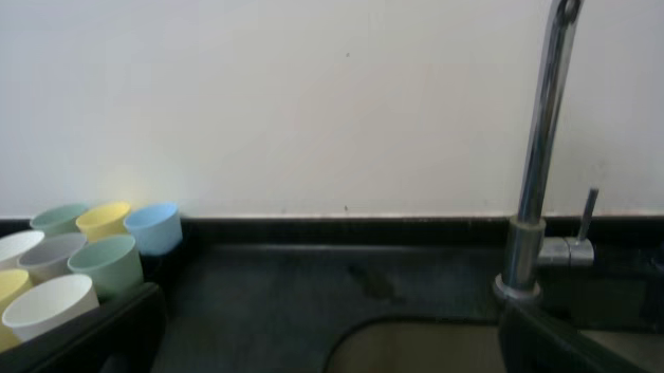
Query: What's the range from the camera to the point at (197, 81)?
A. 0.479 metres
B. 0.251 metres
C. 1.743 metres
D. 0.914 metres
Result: A. 0.479 metres
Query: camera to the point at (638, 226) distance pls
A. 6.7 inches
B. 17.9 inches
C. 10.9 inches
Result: B. 17.9 inches
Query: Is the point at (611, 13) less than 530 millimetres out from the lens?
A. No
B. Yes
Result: B. Yes
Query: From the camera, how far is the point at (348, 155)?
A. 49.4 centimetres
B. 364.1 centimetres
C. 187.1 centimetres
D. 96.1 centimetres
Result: A. 49.4 centimetres
